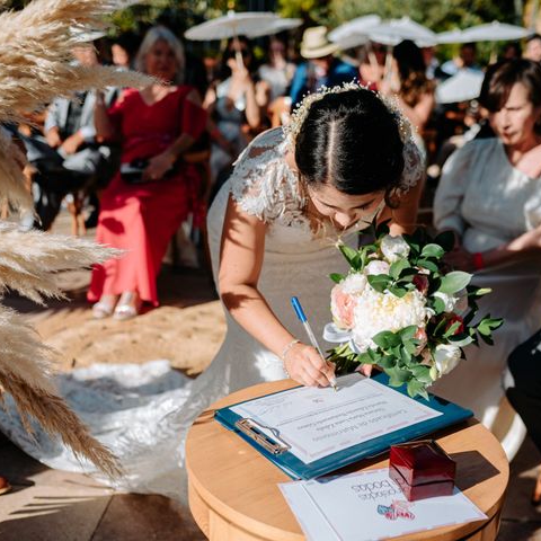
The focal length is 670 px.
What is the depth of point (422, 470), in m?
1.41
